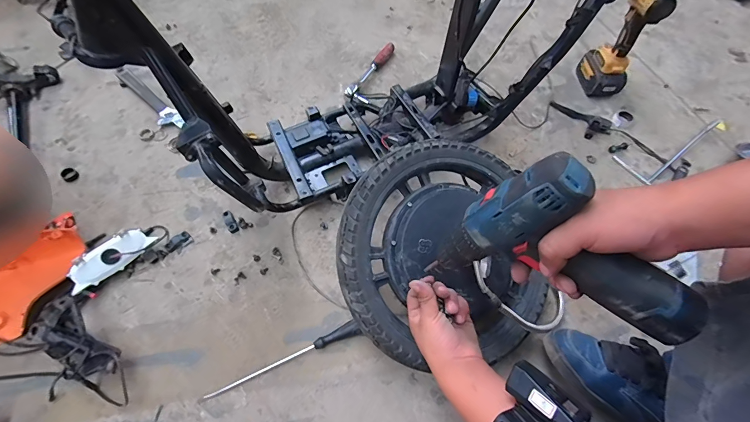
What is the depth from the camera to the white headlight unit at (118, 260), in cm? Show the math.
Edges: (71, 290), (167, 231)
Actual span parallel to the image plane ~ 20.9 cm
Span in pixels = sqrt((167 - 71)**2 + (290 - 231)**2) = 113 px
Focal length ~ 360 px
Depth = focal length * actual span / span in pixels = 360 * 20.9 / 113 = 66.6 cm
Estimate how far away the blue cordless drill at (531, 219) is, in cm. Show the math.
Edges: (447, 242), (707, 319)
Actual span parallel to the image plane ~ 24.1 cm
Span in pixels = sqrt((707 - 447)**2 + (319 - 242)**2) = 271 px
Depth = focal length * actual span / span in pixels = 360 * 24.1 / 271 = 32.0 cm
